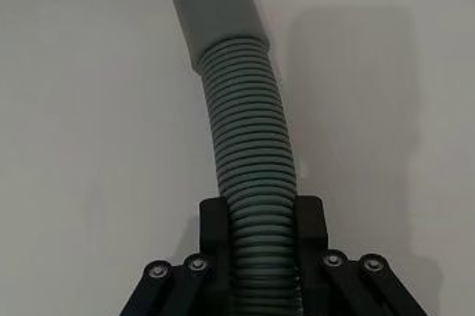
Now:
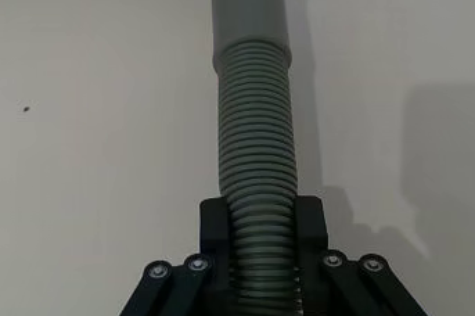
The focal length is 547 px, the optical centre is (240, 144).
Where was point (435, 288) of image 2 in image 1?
out of view
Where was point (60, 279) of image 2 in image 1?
out of view
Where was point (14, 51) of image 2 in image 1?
out of view
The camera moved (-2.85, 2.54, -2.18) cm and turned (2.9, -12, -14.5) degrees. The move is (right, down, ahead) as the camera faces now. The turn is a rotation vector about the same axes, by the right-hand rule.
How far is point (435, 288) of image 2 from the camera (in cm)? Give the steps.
In image 1: out of view, so can't triangulate
Depth ≈ 17.9 cm
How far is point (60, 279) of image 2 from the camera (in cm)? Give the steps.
In image 1: out of view, so can't triangulate
Depth ≈ 19.7 cm
